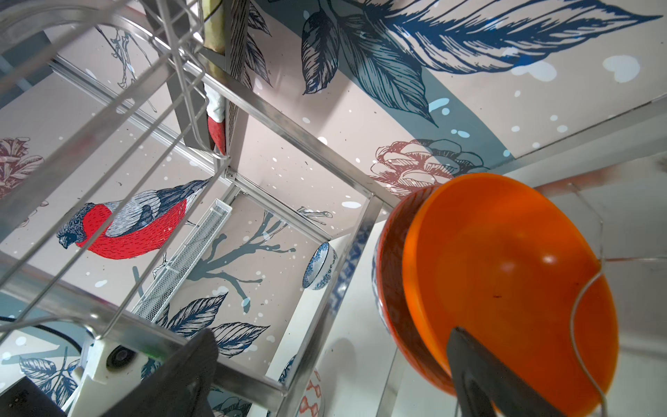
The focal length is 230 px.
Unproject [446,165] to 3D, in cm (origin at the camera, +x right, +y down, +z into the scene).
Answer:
(18.6, -6.1, 38.2)

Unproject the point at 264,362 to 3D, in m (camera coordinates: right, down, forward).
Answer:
(-0.206, 0.447, 0.707)

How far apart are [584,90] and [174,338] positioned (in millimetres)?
400

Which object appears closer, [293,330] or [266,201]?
[293,330]

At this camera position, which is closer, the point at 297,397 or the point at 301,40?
the point at 297,397

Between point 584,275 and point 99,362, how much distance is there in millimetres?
339

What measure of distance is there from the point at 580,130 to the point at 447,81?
0.150m

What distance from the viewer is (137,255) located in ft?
2.143

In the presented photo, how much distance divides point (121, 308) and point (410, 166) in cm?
40.8

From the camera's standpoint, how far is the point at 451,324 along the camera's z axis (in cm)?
14.0

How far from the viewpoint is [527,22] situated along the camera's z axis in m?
0.220

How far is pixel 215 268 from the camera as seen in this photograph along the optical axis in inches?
28.32

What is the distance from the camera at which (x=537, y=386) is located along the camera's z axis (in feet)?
0.398

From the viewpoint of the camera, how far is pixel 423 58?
0.934 ft

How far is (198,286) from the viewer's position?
69.1cm

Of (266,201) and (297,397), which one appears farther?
(266,201)

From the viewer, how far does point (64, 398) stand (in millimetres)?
535

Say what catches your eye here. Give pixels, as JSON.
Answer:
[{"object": "orange bowl", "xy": [505, 275]}]
